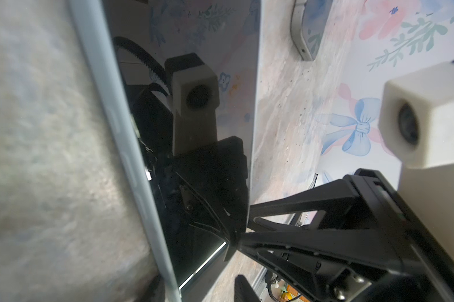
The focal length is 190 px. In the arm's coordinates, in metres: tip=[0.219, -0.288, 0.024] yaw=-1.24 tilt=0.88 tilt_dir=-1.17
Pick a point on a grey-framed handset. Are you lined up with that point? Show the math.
Grey-framed handset: pixel (310, 27)
Where the gripper would land, going straight down: (187, 279)
Error right in the image ≈ 0.145 m
Error up in the image ≈ 0.123 m
Image right, in the arm's axes = (cos(yaw), sin(yaw)) = (cos(-1.24), sin(-1.24)) = (0.325, -0.946)
Image up, in the arm's axes = (-sin(yaw), cos(yaw)) = (0.946, 0.325)
Move = error right × image right + error up × image up = 0.145 × (0.325, -0.946) + 0.123 × (0.946, 0.325) = (0.163, -0.097) m
Target = tip + move = (0.219, -0.288) + (0.163, -0.097) = (0.382, -0.385) m
Length of the move = √(0.163² + (-0.097)²) = 0.190 m
Lined up (within 0.02 m)? 0.190 ≥ 0.02, so no
